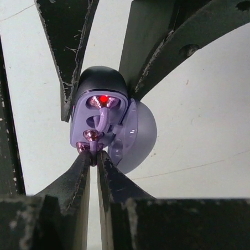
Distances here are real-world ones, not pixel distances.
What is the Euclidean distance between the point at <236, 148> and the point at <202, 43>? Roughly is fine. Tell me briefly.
~12 in

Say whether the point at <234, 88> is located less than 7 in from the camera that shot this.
No

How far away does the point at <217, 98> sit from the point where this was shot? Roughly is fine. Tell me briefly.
14 in, roughly.

